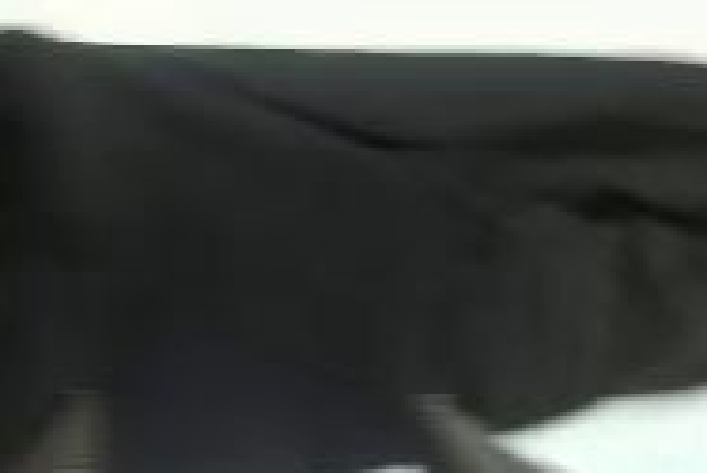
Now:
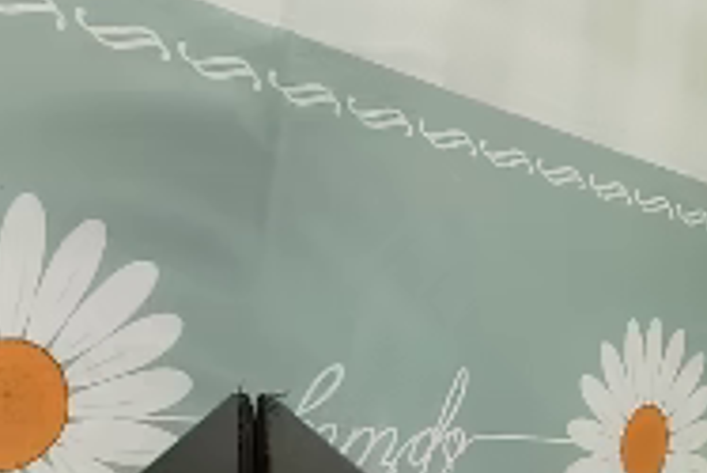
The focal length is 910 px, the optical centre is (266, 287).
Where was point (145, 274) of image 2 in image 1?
out of view
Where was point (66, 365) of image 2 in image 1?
out of view
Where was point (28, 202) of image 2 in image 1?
out of view
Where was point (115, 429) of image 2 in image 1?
out of view
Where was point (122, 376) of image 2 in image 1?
out of view
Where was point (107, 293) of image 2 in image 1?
out of view
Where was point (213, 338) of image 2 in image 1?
out of view
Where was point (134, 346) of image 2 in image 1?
out of view
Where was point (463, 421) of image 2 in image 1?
out of view
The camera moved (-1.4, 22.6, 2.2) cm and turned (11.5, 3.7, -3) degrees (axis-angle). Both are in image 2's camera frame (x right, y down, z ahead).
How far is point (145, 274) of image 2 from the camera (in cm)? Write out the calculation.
In image 1: out of view, so can't triangulate
Depth ≈ 27.9 cm
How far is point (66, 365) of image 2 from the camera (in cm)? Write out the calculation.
In image 1: out of view, so can't triangulate
Depth ≈ 26.5 cm
